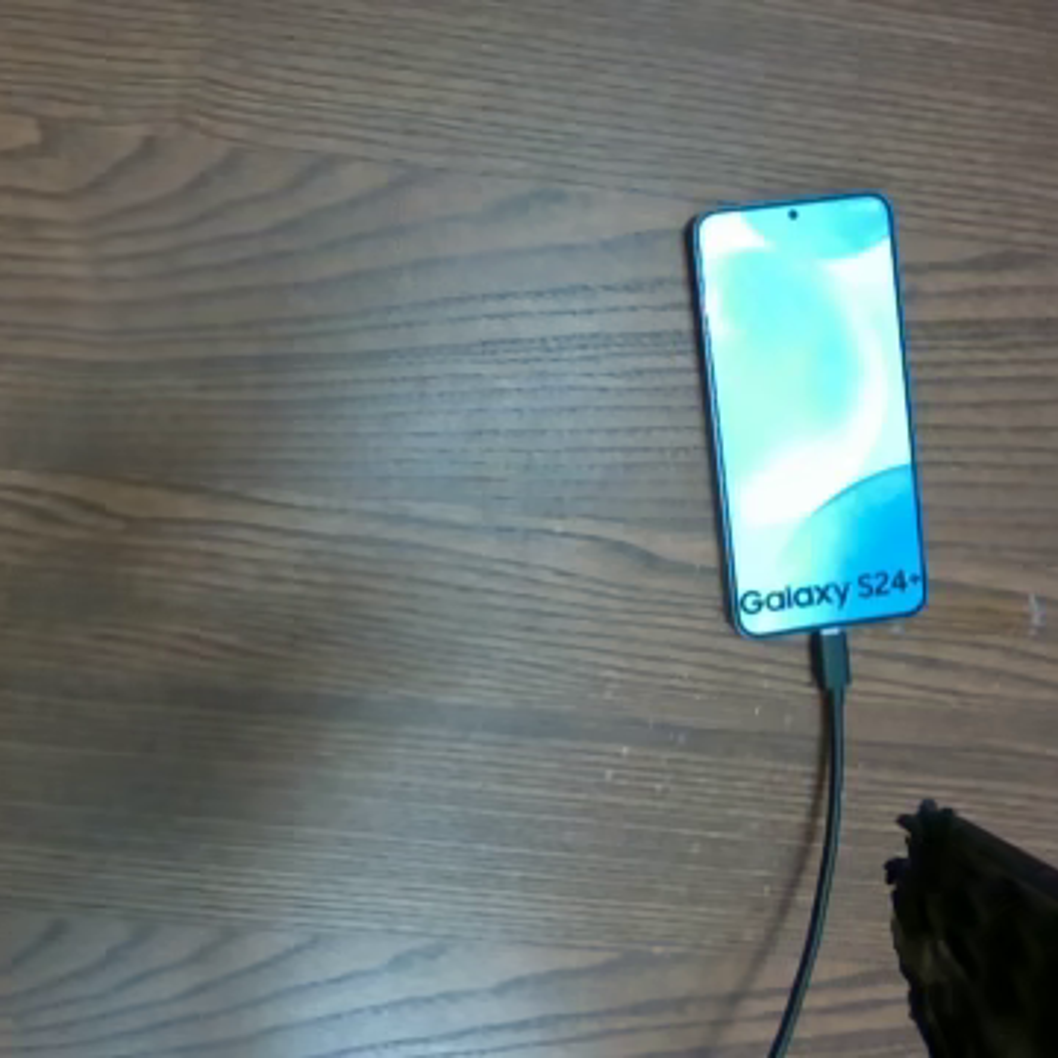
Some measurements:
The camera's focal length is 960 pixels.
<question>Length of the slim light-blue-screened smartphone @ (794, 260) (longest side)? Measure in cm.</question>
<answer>Looks like 15.5 centimeters.</answer>
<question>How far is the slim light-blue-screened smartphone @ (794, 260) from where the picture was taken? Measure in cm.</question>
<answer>Around 34.4 centimeters.</answer>
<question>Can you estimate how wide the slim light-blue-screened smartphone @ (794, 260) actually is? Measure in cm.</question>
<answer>7.2 centimeters, roughly.</answer>
